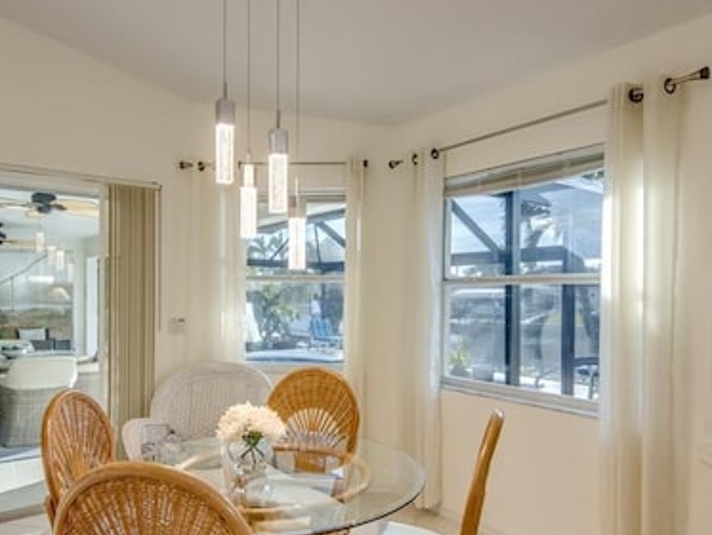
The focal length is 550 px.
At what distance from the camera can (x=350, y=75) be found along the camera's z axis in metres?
3.40

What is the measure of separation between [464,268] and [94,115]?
260 cm

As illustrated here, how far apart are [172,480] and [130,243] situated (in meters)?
2.88

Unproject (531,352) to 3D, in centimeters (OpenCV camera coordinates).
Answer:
(103, 51, 322)

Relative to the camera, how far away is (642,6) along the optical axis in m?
2.51

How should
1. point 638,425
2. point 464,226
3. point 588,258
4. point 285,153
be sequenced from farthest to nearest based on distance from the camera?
point 464,226 > point 588,258 > point 638,425 > point 285,153

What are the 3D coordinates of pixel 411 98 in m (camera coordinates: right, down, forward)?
(0.35, -1.06, 3.66)

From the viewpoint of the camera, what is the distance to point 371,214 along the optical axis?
4.04 m

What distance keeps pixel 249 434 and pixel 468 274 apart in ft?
7.05

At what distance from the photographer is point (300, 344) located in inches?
164

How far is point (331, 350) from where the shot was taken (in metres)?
4.13

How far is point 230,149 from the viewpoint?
187cm

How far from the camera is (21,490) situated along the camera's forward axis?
3502mm

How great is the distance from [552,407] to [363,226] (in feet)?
5.84

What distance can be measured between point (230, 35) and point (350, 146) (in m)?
1.30

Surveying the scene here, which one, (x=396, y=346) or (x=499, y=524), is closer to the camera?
(x=499, y=524)

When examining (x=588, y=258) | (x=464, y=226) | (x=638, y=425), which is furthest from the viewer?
(x=464, y=226)

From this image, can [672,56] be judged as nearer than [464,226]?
Yes

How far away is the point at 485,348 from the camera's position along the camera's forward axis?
3.50 metres

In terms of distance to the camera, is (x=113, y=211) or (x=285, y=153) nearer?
(x=285, y=153)

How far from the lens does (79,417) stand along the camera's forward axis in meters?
2.06

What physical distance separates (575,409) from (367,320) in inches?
61.8

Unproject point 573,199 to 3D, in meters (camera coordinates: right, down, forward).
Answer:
(1.18, -0.35, 3.07)
